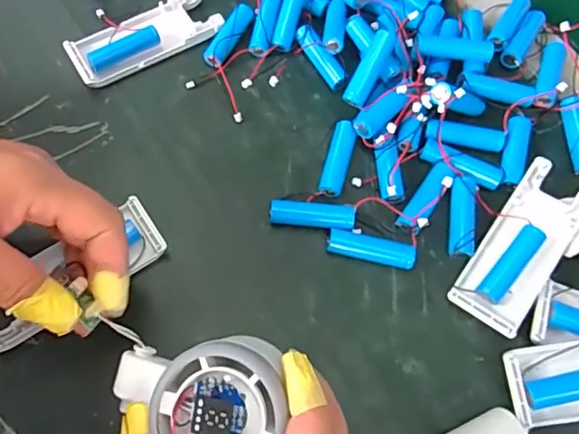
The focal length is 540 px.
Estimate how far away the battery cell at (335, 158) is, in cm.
34.3
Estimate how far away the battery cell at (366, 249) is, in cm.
32.2
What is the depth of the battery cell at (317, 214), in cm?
32.8
